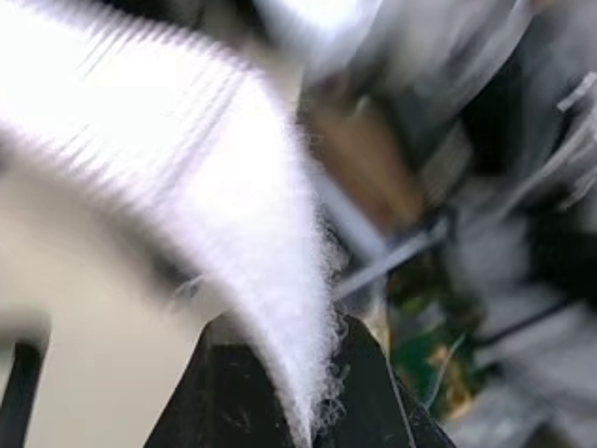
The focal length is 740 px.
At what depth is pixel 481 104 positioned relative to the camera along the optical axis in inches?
10.44

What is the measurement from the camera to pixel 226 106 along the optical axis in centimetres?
7.0

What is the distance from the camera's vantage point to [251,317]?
6.8cm

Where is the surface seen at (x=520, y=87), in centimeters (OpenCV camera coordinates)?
(7.4, -4.6, 26.1)

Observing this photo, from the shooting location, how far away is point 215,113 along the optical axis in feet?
0.23

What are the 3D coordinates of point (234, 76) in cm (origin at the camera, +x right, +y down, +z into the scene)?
(-0.6, -1.4, 7.2)

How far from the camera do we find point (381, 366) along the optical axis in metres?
0.07

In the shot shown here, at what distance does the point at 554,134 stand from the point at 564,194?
0.88 inches

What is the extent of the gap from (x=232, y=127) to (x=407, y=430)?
1.26 inches

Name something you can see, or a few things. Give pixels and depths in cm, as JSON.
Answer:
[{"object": "white strap", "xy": [151, 117], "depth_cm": 6.6}]

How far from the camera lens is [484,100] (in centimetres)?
26.4

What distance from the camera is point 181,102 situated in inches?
2.68

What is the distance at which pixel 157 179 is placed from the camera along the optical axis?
63 mm
